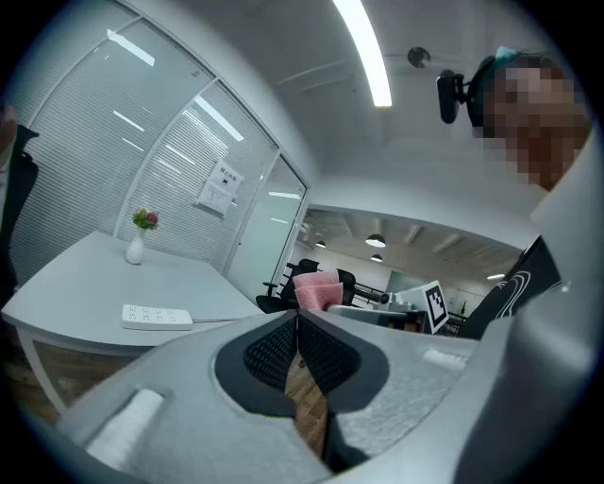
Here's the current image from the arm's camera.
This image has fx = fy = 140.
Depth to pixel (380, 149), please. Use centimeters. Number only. 235.0
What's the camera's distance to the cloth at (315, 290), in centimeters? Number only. 16.3
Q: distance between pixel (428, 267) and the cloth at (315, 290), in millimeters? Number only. 6737
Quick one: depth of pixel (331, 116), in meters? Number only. 2.032
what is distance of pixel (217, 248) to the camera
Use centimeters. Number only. 140.6
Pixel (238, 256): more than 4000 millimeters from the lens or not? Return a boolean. False
